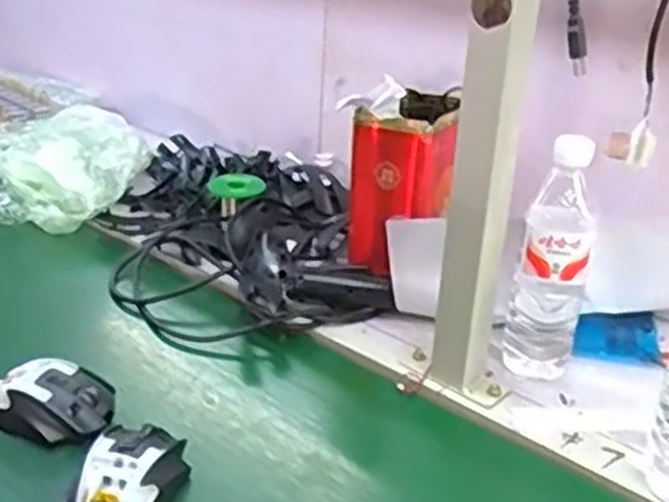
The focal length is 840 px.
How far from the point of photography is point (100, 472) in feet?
1.994

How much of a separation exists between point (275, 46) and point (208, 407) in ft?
2.814

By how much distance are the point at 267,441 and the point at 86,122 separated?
0.637m

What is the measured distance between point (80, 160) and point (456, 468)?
24.03 inches

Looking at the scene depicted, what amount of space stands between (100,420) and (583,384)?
44.1cm

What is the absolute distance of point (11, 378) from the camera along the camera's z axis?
70.1cm

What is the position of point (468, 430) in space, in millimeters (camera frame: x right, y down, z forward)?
(131, 176, 831)

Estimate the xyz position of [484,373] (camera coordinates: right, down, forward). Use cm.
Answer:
(14.0, 11.4, 79.0)

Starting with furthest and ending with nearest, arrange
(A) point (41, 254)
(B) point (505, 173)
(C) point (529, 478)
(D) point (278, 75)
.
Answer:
(D) point (278, 75) → (A) point (41, 254) → (C) point (529, 478) → (B) point (505, 173)

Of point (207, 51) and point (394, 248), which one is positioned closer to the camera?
point (394, 248)

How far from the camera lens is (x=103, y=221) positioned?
1030mm

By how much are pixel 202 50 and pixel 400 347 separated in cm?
93.5

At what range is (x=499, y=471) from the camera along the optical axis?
0.792 meters

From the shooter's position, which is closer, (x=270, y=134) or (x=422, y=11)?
(x=422, y=11)

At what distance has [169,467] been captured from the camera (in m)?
0.628

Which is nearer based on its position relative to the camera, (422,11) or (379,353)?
(379,353)

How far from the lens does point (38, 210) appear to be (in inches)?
40.78

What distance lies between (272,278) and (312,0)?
0.628 metres

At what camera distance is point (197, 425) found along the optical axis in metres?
0.722

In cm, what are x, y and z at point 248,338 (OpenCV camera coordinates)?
(-8.7, 8.9, 84.6)

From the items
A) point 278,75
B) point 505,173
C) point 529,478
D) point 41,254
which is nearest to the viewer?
point 505,173

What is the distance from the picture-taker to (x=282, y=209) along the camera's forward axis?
1.055 meters

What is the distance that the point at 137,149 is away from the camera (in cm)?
112.9
